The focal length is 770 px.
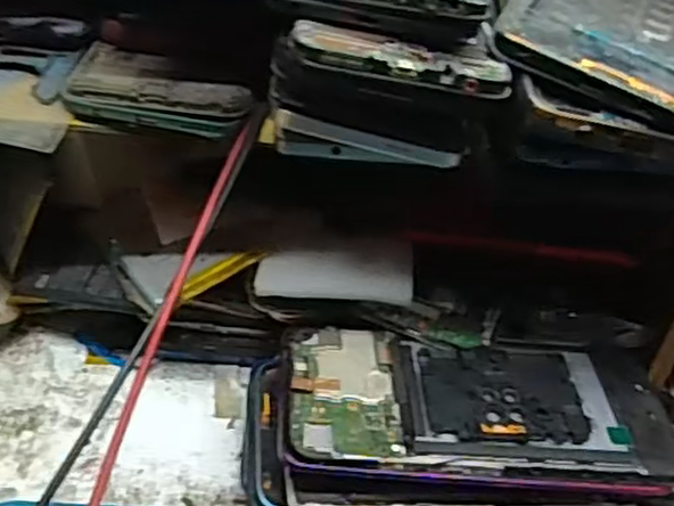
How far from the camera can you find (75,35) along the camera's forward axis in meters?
0.31

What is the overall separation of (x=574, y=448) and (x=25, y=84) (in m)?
0.27

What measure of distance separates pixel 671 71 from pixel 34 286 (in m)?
0.29

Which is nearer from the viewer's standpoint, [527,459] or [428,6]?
[428,6]

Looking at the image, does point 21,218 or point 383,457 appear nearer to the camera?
point 383,457

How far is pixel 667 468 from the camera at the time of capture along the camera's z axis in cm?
32.0

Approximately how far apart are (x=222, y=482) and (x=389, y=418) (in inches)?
3.30

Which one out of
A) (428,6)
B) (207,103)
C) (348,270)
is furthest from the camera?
(348,270)

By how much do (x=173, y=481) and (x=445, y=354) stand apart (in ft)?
0.43

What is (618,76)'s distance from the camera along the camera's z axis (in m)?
0.25

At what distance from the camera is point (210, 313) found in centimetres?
38.6

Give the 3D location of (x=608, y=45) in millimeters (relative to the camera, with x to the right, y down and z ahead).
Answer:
(95, -74, 272)

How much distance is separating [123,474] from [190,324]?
8.0cm

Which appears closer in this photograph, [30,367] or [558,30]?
[558,30]

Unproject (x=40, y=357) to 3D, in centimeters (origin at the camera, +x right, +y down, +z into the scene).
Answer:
(-15.0, 5.2, 38.6)

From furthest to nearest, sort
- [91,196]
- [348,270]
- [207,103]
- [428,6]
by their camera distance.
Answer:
[91,196] → [348,270] → [207,103] → [428,6]

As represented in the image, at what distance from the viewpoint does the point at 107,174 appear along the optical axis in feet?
1.28

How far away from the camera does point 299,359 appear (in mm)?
337

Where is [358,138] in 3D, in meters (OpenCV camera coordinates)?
(0.007, -0.042, 0.279)

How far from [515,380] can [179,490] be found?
0.15 meters

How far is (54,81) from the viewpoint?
305 millimetres

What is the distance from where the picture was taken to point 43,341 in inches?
15.52

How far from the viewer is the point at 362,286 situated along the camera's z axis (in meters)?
0.35
